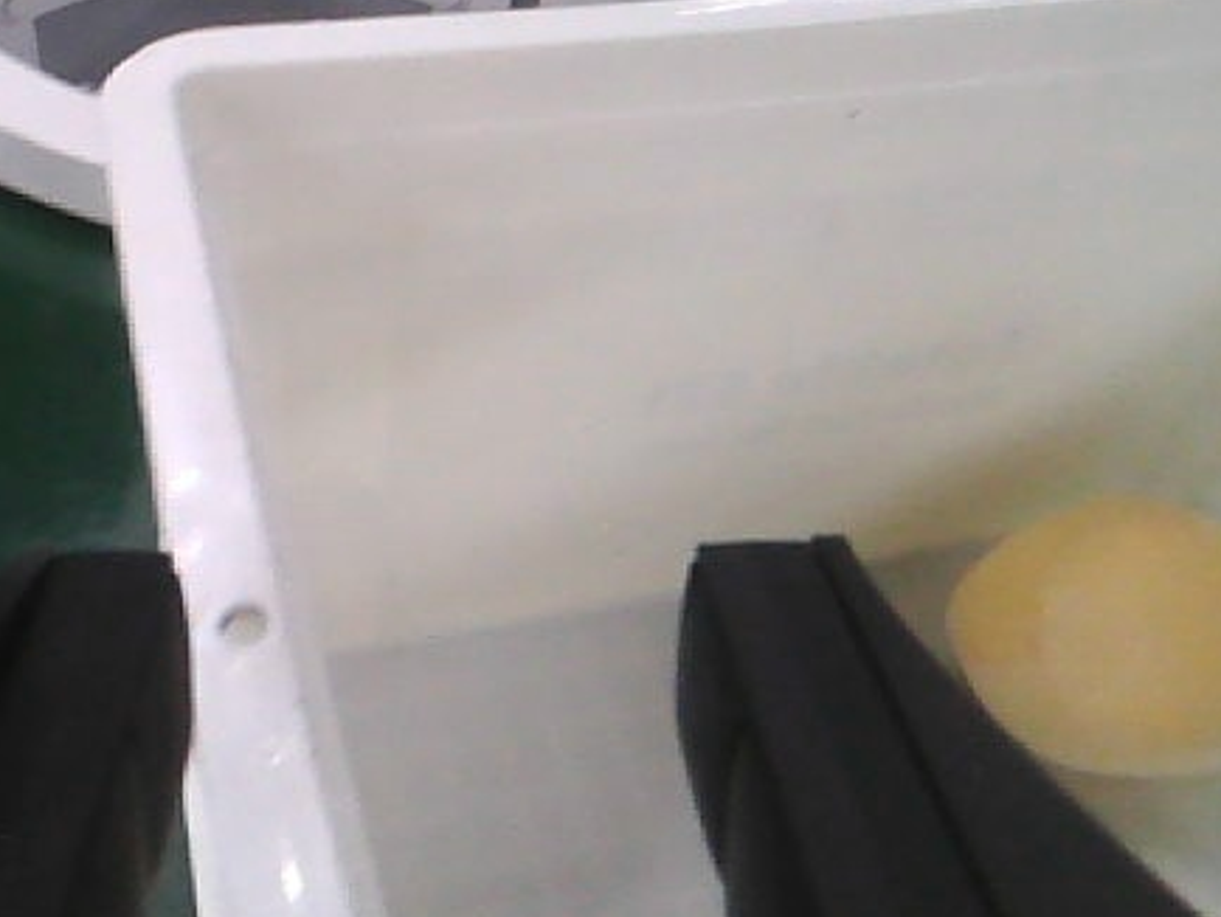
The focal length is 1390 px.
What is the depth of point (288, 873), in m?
0.158
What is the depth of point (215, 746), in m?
0.169
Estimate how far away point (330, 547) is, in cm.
37.8
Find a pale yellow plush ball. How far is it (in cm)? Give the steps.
Pixel: (1126, 631)
Opposite edges: (1126, 499), (1126, 774)
Apparent size = 774 − 499 = 275 px
True size ≈ 8.1 cm
Distance from the camera = focal length × true size ÷ apparent size = 1390 × 8.1 ÷ 275 = 40.9 cm
